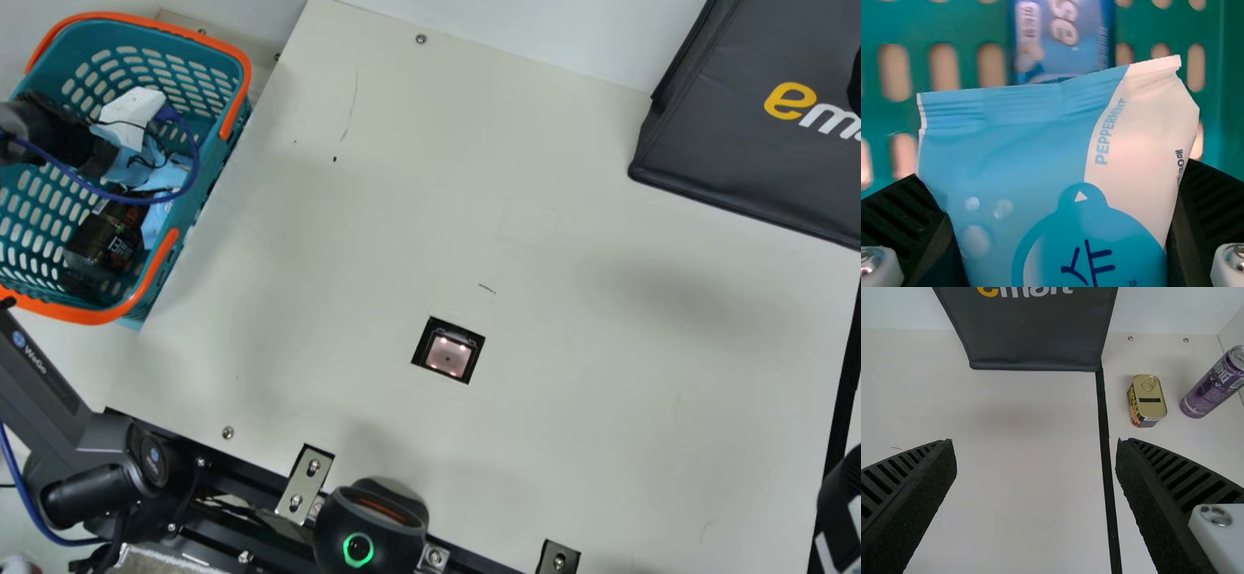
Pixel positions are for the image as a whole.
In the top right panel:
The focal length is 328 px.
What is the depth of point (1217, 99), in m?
0.154
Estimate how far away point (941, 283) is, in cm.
7.6
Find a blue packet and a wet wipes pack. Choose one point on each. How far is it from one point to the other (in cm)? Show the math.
Blue packet: at (1060, 19), depth ~ 11.2 cm
Wet wipes pack: at (1056, 213), depth ~ 8.3 cm
Difference across the image ~ 5.9 cm
Depth difference = 11.2 - 8.3 = 2.9 cm
Total distance = sqrt(difference across the image**2 + depth difference**2) = sqrt(5.9**2 + 2.9**2) = 6.6 cm
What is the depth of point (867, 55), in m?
0.122
